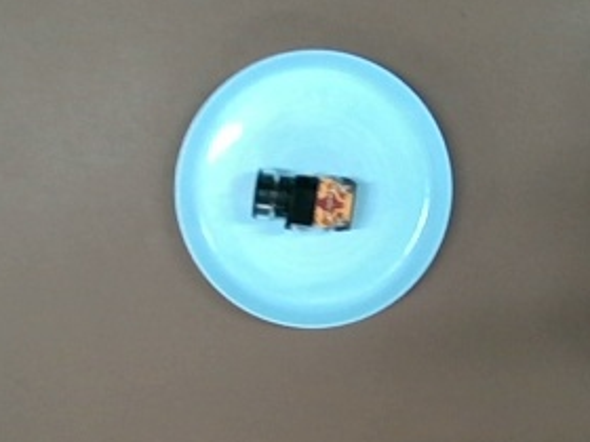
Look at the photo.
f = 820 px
How far is it from the plate at (325, 287) over to the switch at (306, 198)? Give it in mm. Roughly is fine. Just the number. 69
How wide must the gripper open to fit around the plate at (325, 287)? Give it in mm. Roughly is fine. Just the number. 189
